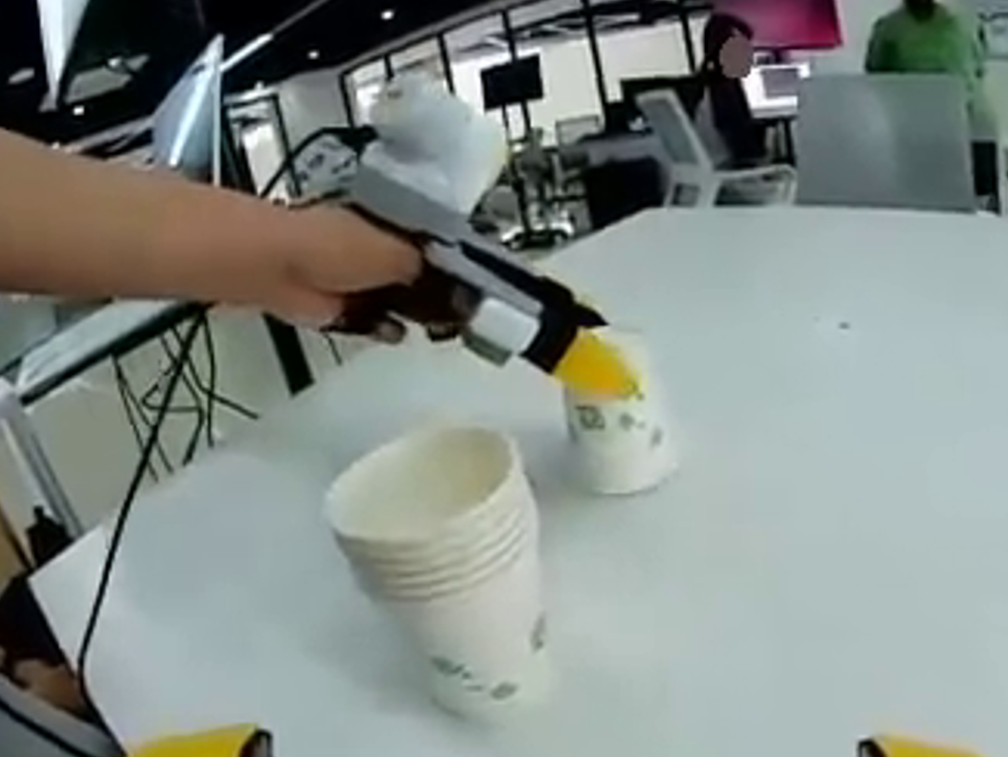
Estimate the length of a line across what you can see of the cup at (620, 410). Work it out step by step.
Real size ≈ 5.5 cm
Opposite edges: (569, 420), (661, 403)
Size in pixels = sqrt((661 - 569)^2 + (420 - 403)^2) = 94 px
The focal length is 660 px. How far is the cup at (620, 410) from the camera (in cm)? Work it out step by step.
Distance = focal length * real size / size in pixels = 660 * 5.5 / 94 = 38.6 cm
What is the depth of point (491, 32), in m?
5.116
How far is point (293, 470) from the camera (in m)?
0.516
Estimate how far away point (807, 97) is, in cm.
142.2
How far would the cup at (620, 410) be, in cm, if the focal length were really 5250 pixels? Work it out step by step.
Distance = focal length * real size / size in pixels = 5250 * 5.5 / 94 = 307.2 cm
